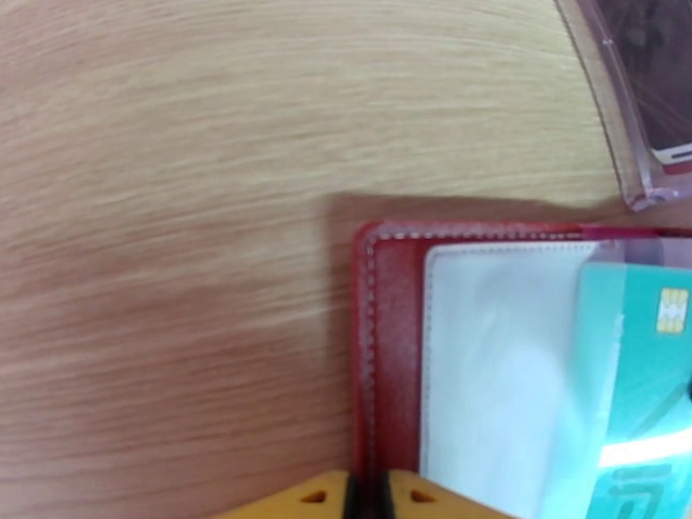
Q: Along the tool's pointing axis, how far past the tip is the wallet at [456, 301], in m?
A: I'd say 0.021 metres.
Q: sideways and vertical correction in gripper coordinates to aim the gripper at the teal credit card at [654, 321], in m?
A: You'd move 0.070 metres to the right and 0.031 metres up.
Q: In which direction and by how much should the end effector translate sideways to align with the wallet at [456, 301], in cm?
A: Estimate: 1.8 centimetres to the right.
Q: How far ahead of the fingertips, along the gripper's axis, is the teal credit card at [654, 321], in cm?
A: 1.6 centimetres.
